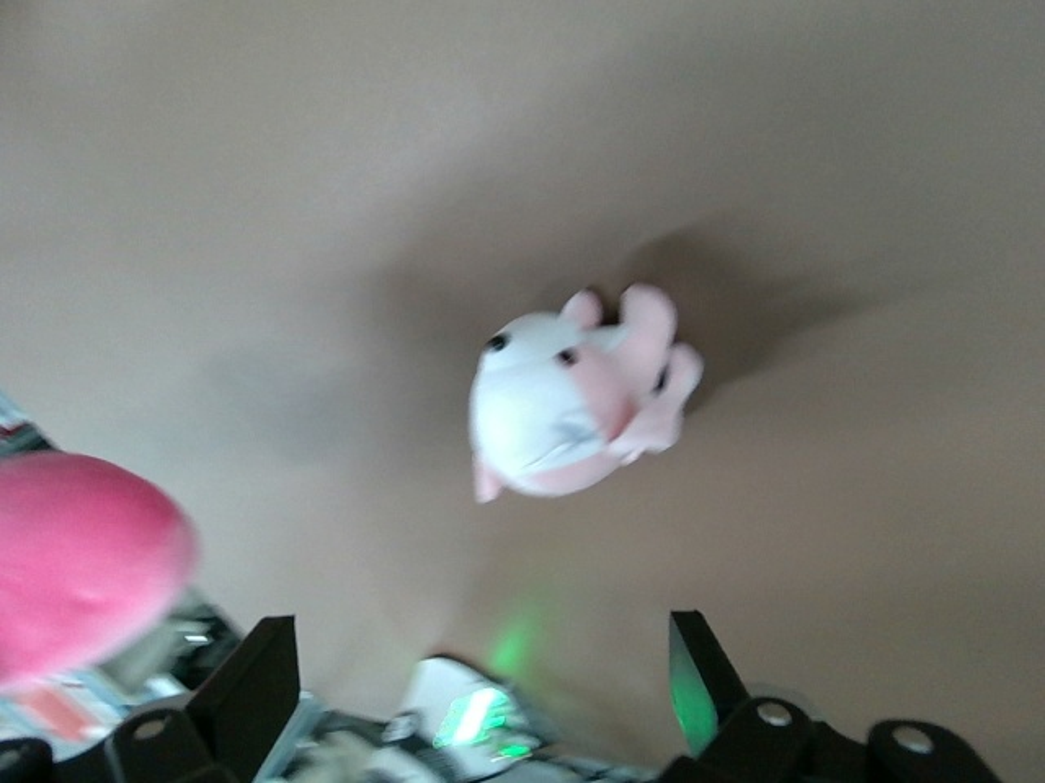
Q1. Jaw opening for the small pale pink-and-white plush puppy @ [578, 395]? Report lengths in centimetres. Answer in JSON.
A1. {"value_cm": 10.5}

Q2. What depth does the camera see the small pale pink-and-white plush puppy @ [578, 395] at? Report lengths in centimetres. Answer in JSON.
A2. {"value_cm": 36.0}

